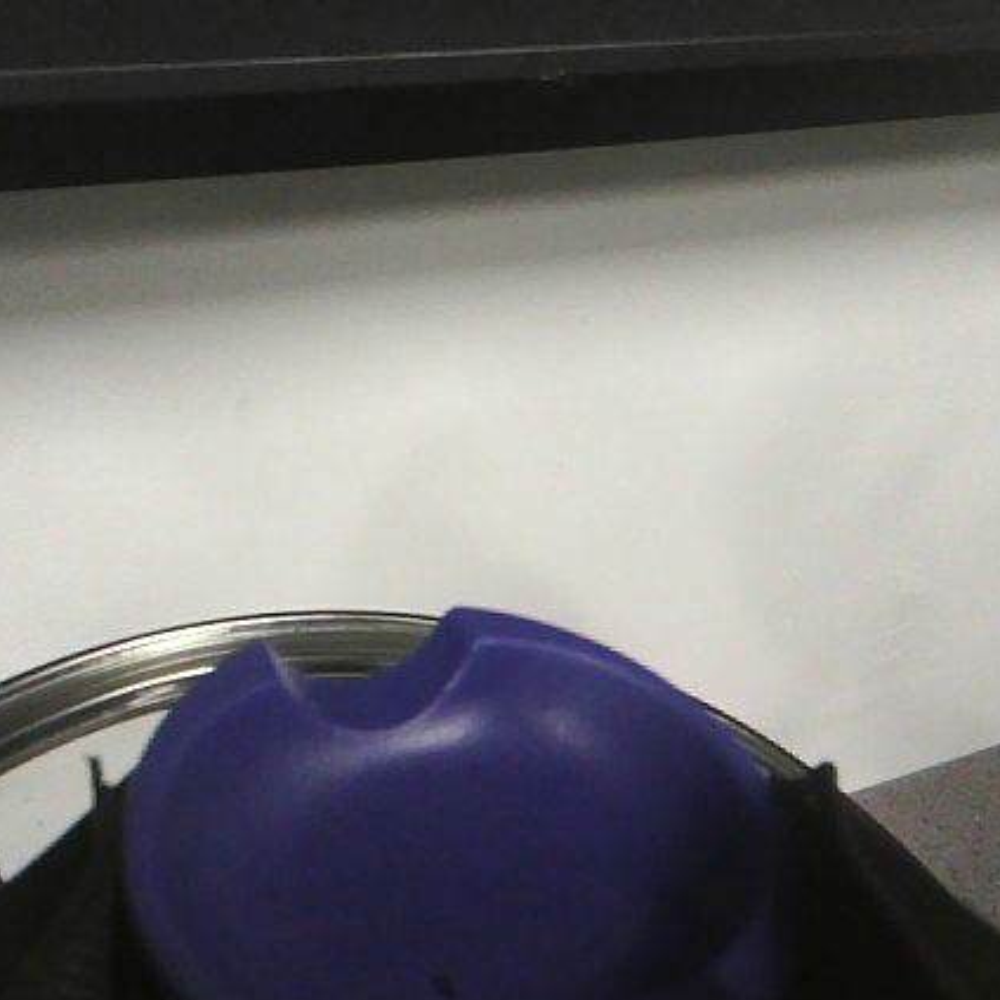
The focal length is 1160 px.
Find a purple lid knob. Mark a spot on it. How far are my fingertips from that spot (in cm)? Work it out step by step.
Where the fingertips would meet: pixel (478, 849), depth ≈ 11.6 cm
Purple lid knob: pixel (458, 890), depth ≈ 10.2 cm
Ahead = object depth - fingertip depth = 10.2 - 11.6 = -1.4 cm
Right of the fingertips ≈ -0.2 cm
Down from the fingertips ≈ -0.1 cm
Distance = sqrt(ahead^2 + right^2 + down^2) = sqrt((-1.4)^2 + (-0.2)^2 + (-0.1)^2) = 1.4 cm
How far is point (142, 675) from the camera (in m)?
0.182
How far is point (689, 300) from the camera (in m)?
0.382
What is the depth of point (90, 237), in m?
0.296
